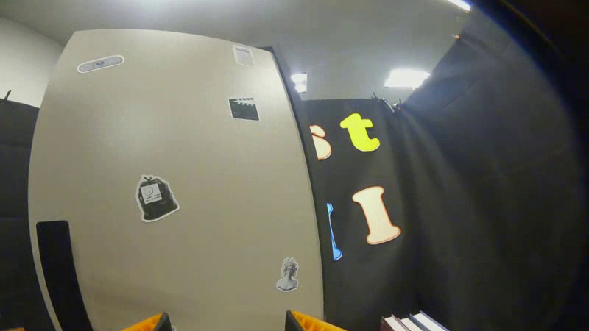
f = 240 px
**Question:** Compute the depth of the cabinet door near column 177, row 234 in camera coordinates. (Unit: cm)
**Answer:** 21.5 centimeters

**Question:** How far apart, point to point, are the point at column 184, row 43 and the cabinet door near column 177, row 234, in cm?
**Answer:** 34.2 centimeters

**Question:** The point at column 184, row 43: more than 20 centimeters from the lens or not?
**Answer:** Yes

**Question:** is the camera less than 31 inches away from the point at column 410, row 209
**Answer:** No

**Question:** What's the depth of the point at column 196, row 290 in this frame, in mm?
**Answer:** 204 millimeters

